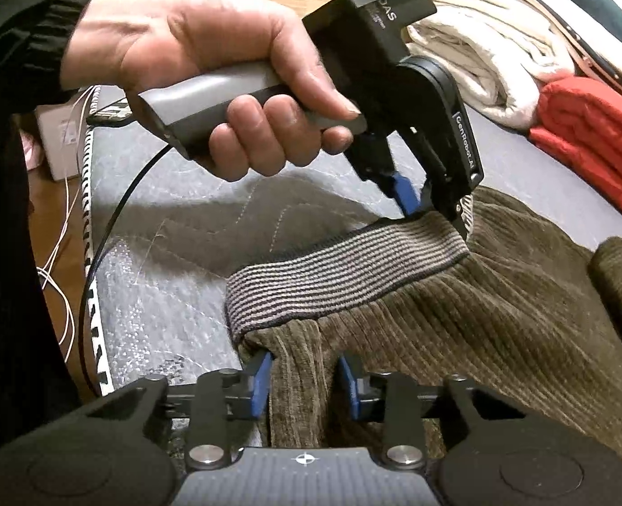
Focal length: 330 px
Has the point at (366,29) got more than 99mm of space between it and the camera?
Yes
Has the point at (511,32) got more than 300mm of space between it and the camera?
Yes
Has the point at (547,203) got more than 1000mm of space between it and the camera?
No
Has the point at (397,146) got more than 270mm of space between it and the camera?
Yes
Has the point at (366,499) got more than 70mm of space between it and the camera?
No
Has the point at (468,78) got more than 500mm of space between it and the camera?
Yes
